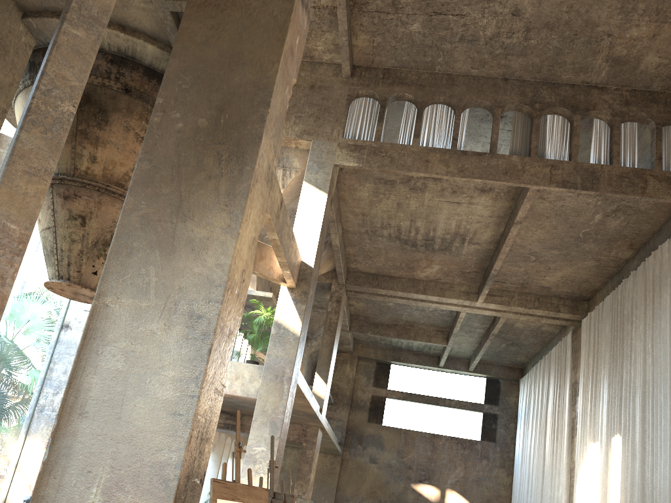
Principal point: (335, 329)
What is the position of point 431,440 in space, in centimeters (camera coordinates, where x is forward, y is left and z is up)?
(2742, -457, -529)

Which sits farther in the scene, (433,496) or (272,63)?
(433,496)

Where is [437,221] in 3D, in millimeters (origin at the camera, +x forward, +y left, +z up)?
(15794, -2795, 2971)

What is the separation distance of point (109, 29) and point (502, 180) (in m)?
8.57

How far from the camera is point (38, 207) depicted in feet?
14.6

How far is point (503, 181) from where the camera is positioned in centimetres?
1257

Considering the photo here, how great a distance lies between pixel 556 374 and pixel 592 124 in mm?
8699

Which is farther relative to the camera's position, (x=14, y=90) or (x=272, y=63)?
(x=14, y=90)

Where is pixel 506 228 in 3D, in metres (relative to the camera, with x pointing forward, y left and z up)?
(15.27, -4.53, 2.68)

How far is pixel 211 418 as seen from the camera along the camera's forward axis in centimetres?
484

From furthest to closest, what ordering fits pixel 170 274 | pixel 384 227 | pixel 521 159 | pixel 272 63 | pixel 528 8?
1. pixel 384 227
2. pixel 521 159
3. pixel 528 8
4. pixel 272 63
5. pixel 170 274

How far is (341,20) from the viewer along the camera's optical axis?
39.8 ft

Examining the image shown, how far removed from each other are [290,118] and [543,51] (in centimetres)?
575

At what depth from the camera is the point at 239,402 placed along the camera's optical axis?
16424 mm

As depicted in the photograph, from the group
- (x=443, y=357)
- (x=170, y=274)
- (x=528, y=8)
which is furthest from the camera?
(x=443, y=357)

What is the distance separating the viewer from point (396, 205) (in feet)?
50.5

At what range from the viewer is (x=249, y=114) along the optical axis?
526 cm

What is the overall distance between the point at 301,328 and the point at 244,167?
691 cm

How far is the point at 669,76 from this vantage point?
12.5 metres

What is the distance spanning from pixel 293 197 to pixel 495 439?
57.5 ft

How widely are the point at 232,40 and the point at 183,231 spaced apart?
205 cm

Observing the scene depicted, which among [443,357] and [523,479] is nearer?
[523,479]

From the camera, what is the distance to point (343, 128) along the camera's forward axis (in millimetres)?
13271
